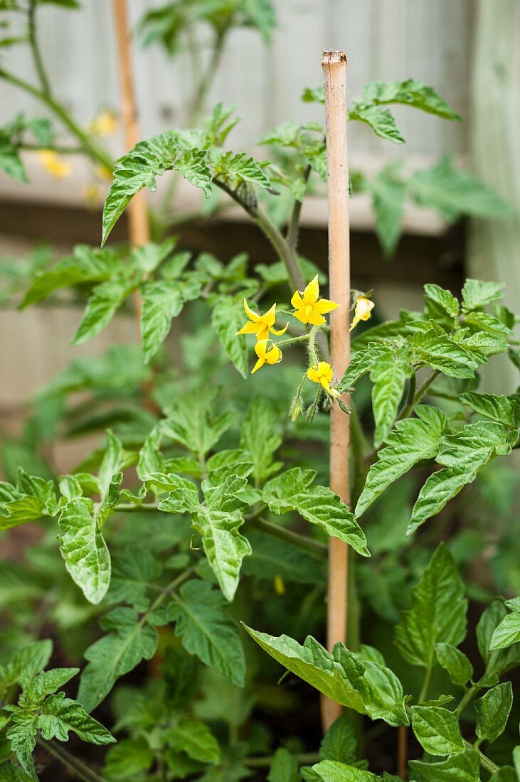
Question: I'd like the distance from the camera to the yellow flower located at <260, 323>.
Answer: approx. 0.572 m

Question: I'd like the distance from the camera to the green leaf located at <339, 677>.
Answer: approx. 0.547 m

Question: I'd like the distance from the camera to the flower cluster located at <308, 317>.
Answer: approx. 0.563 m

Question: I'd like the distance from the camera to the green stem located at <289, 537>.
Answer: approx. 0.640 m

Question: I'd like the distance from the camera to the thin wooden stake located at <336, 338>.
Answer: approx. 0.600 m

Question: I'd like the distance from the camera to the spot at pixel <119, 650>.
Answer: approx. 0.619 m

